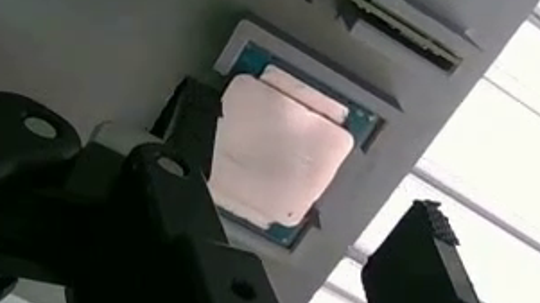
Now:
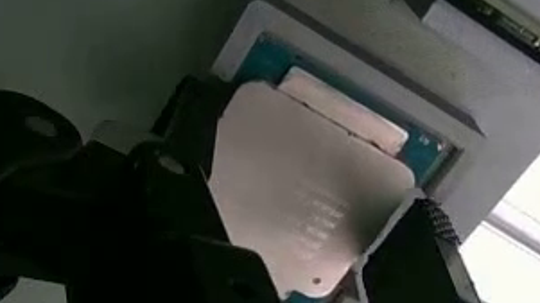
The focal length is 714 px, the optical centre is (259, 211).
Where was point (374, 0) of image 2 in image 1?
[322, 19]
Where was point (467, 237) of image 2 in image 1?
[398, 185]
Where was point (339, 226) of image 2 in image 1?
[305, 174]
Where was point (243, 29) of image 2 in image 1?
[235, 39]
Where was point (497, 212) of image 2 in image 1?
[417, 165]
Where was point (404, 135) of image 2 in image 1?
[346, 110]
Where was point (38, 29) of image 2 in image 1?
[95, 41]
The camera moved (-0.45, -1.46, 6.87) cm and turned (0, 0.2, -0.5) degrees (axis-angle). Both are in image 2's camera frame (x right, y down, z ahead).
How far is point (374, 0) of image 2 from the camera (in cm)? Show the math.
Same point in image 1: (322, 19)
Lens distortion: small
Without the rotation = (322, 19) rotated by (0, -0.2, 0.5) degrees = (321, 20)
Disparity in x = 321 - 374 = -53 px
Pixels from centre = 321 - 259 = 62 px
Depth = (focal length * move right - pixels from centre * move ahead) / disparity = (714 * (-0.45) - 62 * 6.87) / (-53) = (-321.3 - 425.94) / (-53) = -747.24 / (-53) = 14.1 cm
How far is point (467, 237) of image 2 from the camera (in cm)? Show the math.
Same point in image 1: (398, 185)
Lens distortion: small
Without the rotation = (398, 185) rotated by (0, -0.2, 0.5) degrees = (396, 186)
Disparity in x = 396 - 467 = -71 px
Pixels from centre = 396 - 259 = 137 px
Depth = (focal length * move right - pixels from centre * move ahead) / disparity = (714 * (-0.45) - 137 * 6.87) / (-71) = (-321.3 - 941.19) / (-71) = -1262.49 / (-71) = 17.8 cm
